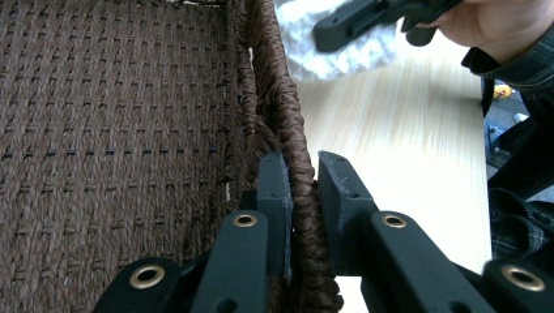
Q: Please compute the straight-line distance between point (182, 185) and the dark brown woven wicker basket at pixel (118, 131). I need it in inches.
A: 2.6 inches or so.
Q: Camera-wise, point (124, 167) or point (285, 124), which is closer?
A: Point (285, 124) is nearer the lens.
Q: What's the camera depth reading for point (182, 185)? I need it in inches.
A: 7.8 inches from the camera.
